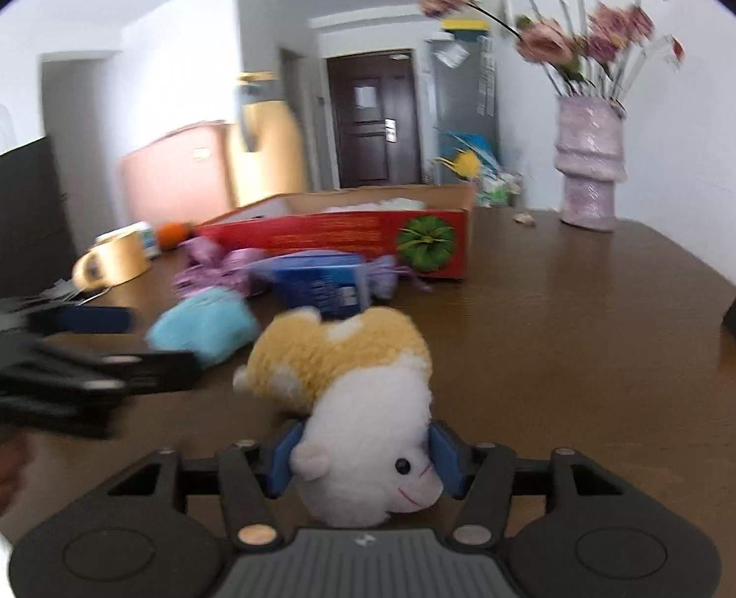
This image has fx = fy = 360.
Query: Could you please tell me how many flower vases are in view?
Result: One vase
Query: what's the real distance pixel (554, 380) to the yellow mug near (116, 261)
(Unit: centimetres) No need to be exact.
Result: approx 61 centimeters
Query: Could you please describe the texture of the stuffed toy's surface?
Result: Soft and fuzzy
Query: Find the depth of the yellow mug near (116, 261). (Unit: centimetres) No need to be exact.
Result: It's roughly 49 centimeters from the lens.
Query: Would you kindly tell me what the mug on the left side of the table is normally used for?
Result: It is normally used for drinking beverages such as coffee or tea.
